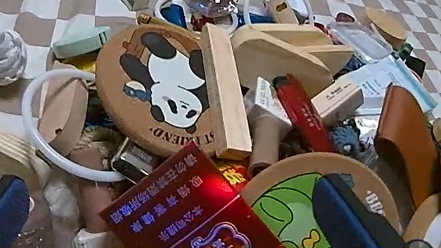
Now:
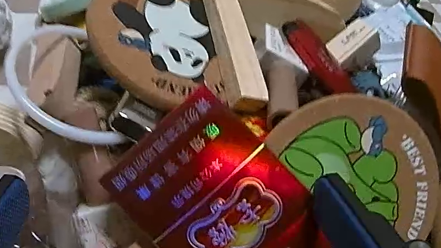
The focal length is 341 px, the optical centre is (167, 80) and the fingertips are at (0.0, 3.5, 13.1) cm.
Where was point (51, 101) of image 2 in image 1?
[59, 139]
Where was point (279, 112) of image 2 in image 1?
[259, 163]
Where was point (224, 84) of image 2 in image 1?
[214, 134]
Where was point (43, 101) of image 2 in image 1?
[53, 138]
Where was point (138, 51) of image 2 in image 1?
[140, 102]
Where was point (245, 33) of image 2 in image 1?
[237, 88]
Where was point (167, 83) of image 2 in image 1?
[163, 132]
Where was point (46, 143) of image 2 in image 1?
[53, 173]
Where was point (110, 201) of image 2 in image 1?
[107, 230]
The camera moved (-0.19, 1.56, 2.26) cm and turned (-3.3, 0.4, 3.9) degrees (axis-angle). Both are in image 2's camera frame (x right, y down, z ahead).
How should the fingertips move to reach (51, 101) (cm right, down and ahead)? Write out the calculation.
Match in image 1: (59, 139)
Lens distortion: too large to triangulate
Depth by eye: about 15.7 cm
Right of the camera: about -5.6 cm
Down from the camera: about 1.0 cm
From the fingertips = (right, down, depth) - fingertips = (-5.6, 1.0, 15.7) - (0.0, 3.5, 13.1) = (-5.6, -2.5, 2.6) cm
Would the fingertips close on that exact spot? no
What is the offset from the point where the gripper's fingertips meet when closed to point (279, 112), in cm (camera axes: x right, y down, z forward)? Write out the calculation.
Match in image 1: (259, 163)
Lens distortion: too large to triangulate
Depth by eye: about 14.8 cm
Right of the camera: about 5.1 cm
Down from the camera: about 1.4 cm
From the fingertips = (right, down, depth) - fingertips = (5.1, 1.4, 14.8) - (0.0, 3.5, 13.1) = (5.1, -2.1, 1.7) cm
Would the fingertips close on that exact spot? no
